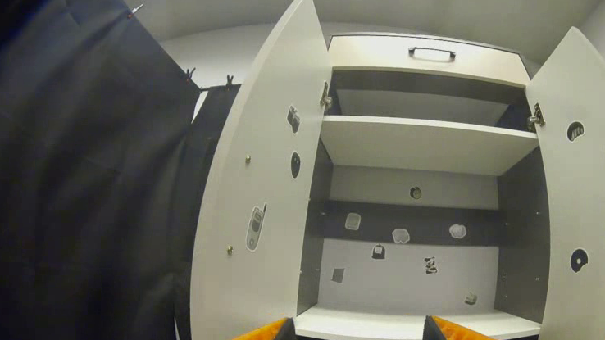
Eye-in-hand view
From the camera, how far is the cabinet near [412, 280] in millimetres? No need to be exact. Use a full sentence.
Looking through the camera, the cabinet near [412, 280] is about 576 millimetres away.

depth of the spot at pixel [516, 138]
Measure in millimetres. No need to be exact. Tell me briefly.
The depth of the spot at pixel [516, 138] is 400 millimetres.

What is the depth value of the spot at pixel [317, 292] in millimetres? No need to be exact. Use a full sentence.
By my estimate, the spot at pixel [317, 292] is 626 millimetres from the camera.

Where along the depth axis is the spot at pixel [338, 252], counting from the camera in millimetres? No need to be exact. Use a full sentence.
The range from the camera to the spot at pixel [338, 252] is 659 millimetres.

